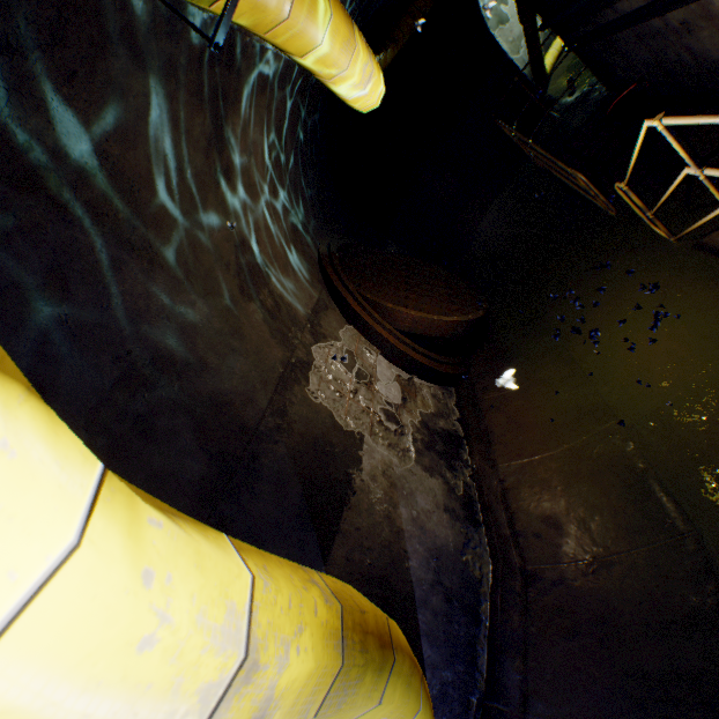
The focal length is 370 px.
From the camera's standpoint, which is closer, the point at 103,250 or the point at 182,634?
the point at 182,634

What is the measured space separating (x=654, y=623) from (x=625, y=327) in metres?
3.19

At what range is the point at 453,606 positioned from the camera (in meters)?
3.02

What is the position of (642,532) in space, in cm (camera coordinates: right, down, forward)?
(235, 144, 310)

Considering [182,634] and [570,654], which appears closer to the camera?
[182,634]

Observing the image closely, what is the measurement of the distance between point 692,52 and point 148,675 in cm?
670

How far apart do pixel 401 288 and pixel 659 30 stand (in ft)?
13.6

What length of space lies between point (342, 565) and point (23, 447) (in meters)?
2.57

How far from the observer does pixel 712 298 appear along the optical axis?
3.88m

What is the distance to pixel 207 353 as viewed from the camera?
2.47 metres

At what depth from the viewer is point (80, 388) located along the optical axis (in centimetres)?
176

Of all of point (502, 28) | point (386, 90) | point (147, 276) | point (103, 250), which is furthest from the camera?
point (502, 28)

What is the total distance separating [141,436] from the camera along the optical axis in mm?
2023

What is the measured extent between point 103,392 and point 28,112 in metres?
1.19

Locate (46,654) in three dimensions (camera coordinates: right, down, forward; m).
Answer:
(-0.41, 0.39, 0.49)

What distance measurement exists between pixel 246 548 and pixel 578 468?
3.89m

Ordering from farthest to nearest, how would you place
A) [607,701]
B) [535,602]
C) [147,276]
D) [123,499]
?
[535,602], [607,701], [147,276], [123,499]

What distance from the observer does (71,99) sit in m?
1.50

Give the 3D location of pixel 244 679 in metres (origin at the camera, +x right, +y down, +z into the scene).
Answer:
(-0.24, 0.68, 0.78)

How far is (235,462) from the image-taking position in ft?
8.05

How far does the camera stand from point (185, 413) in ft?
7.43

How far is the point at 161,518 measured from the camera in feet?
2.29

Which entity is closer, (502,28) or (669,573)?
(669,573)
